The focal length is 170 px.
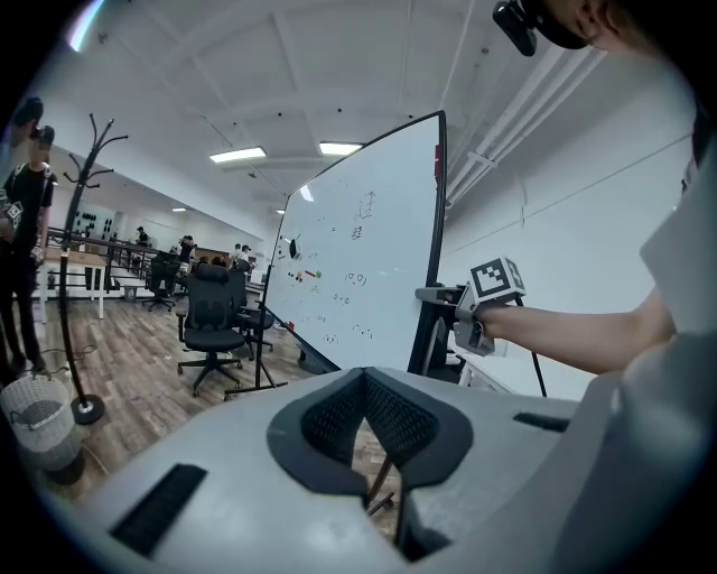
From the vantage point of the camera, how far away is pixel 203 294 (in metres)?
1.340

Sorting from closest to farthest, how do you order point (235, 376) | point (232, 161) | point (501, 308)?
point (501, 308) < point (235, 376) < point (232, 161)

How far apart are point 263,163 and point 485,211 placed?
4.481 metres

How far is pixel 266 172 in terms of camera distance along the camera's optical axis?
3317 millimetres

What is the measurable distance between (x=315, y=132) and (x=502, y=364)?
397.9cm

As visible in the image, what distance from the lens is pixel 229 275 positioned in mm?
1667

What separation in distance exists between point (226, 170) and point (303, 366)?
477.4cm

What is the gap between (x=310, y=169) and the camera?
3.286 meters

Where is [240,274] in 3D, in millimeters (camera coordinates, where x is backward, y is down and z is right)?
(-1880, -127, -1518)

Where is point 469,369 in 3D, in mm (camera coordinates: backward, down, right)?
(-1035, 630, 810)

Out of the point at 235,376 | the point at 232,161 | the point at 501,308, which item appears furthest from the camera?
the point at 232,161

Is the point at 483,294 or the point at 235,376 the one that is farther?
the point at 235,376

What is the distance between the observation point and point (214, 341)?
1090 mm

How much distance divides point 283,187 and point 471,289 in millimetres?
5077

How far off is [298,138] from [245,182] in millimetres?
2233

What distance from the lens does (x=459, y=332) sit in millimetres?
257

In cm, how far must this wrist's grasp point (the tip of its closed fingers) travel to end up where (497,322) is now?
22.4

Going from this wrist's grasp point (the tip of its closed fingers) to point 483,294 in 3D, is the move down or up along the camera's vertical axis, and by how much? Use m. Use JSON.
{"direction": "up", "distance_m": 0.038}

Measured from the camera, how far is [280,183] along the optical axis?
378.8cm

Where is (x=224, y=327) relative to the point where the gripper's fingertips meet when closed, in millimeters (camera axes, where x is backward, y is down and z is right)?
(-1396, 421, -1467)

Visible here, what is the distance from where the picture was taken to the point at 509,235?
161.4 cm

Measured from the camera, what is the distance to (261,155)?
1.998m

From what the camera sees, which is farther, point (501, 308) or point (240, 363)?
point (240, 363)

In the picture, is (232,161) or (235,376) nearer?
(235,376)

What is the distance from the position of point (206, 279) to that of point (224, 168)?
11.872ft

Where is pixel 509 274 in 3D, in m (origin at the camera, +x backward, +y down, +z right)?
(-0.194, -0.014, 0.213)

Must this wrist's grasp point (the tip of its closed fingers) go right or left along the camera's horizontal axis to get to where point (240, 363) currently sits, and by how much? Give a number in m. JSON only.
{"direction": "left", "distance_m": 1.317}
